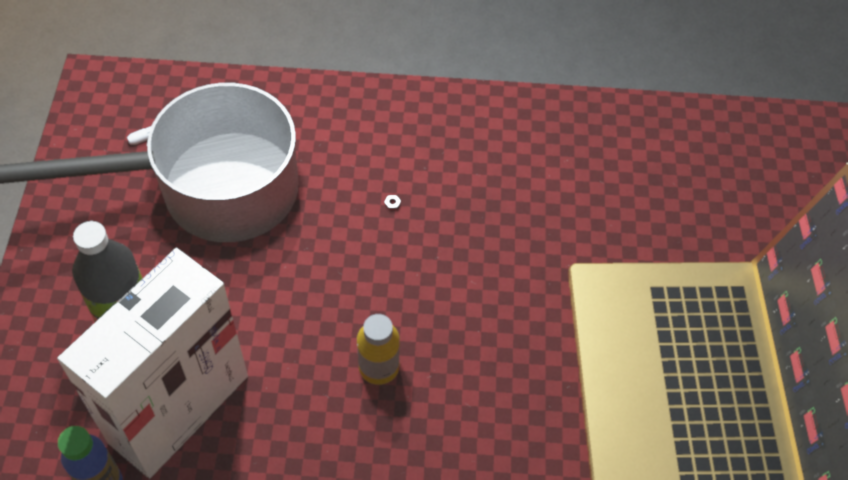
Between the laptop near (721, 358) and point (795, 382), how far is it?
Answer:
8.5cm
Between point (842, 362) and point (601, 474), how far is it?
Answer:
27.0cm
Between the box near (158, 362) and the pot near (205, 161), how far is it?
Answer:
40.7cm
